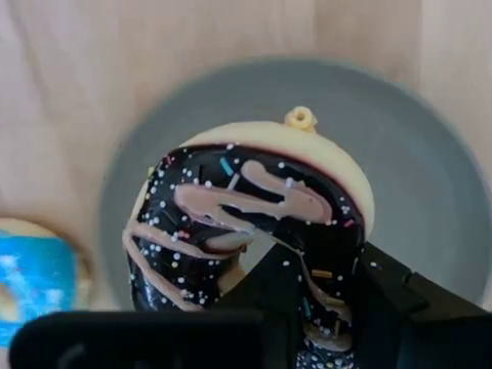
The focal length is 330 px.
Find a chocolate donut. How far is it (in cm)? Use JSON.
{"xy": [243, 183], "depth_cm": 7.7}
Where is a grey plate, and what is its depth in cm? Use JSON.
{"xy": [433, 232], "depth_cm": 16.4}
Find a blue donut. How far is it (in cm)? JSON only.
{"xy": [27, 261], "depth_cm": 17.7}
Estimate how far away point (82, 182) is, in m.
0.179
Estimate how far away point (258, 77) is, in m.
0.152
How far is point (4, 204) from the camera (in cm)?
18.7
